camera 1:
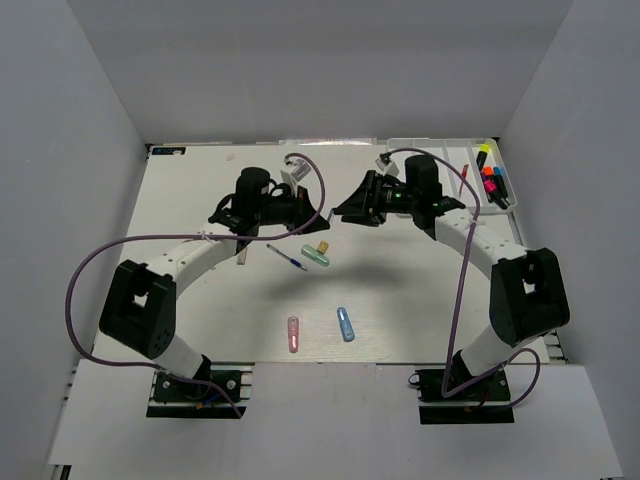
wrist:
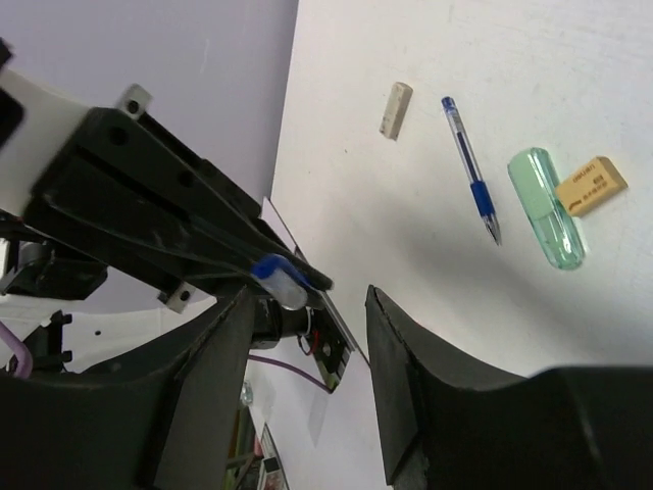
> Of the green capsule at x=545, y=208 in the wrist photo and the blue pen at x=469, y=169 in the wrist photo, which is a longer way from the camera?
the blue pen
